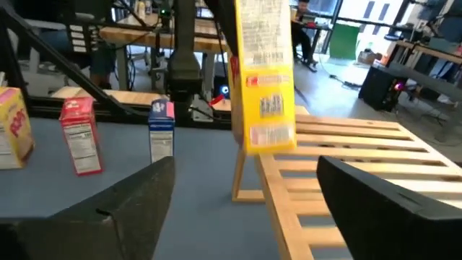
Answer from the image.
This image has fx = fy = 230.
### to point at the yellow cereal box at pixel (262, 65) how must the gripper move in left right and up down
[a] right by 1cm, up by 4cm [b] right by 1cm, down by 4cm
a

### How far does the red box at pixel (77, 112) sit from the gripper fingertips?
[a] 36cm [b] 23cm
a

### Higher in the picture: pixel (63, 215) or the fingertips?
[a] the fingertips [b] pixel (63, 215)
a

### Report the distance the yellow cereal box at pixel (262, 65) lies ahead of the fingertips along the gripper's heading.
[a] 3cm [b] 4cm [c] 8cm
c

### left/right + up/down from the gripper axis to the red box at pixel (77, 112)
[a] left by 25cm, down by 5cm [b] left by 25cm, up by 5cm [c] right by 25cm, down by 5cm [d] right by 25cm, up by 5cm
a

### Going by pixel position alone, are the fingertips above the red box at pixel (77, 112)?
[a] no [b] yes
a

